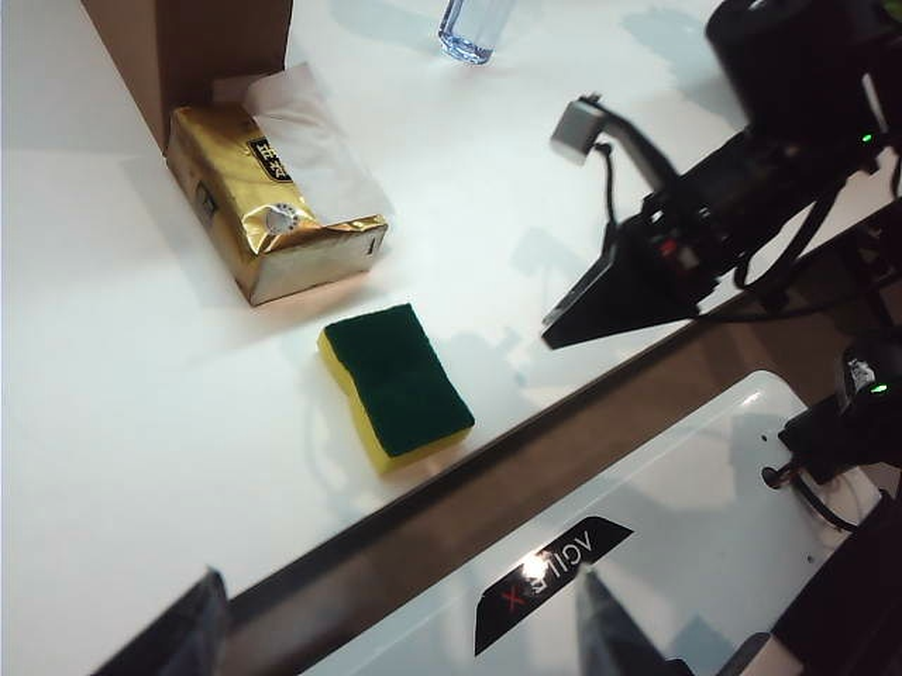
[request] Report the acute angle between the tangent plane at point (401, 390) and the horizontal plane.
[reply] approx. 6°
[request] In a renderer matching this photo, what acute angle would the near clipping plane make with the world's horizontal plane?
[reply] approx. 37°
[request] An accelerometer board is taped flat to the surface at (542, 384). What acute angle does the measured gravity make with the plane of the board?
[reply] approx. 90°
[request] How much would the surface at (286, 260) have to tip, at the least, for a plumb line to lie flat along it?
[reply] approx. 6°
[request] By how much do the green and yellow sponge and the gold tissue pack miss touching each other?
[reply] approx. 4.3 cm
